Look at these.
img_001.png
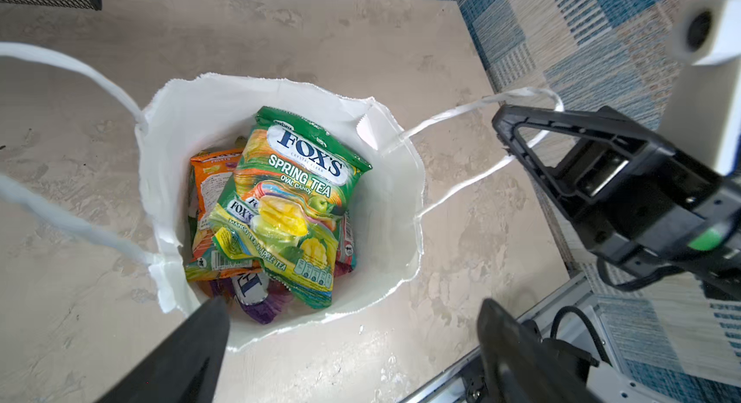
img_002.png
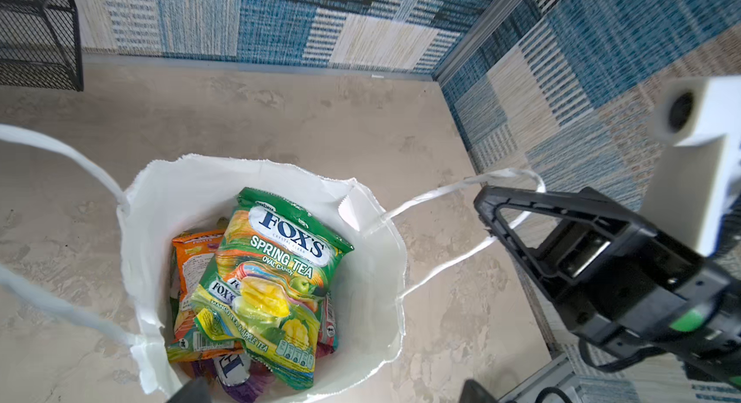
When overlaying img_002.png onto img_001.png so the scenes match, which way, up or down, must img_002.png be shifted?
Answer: up
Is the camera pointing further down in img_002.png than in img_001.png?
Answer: no
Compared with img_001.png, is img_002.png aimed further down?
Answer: no
